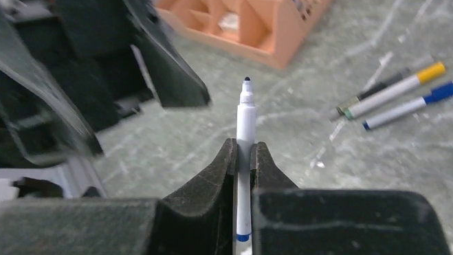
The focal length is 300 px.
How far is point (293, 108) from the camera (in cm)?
42.5
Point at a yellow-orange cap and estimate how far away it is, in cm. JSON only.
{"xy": [434, 71], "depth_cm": 34.4}
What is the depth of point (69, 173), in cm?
62.7
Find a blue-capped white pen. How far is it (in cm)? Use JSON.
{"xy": [446, 91], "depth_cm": 32.3}
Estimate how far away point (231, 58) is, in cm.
55.2
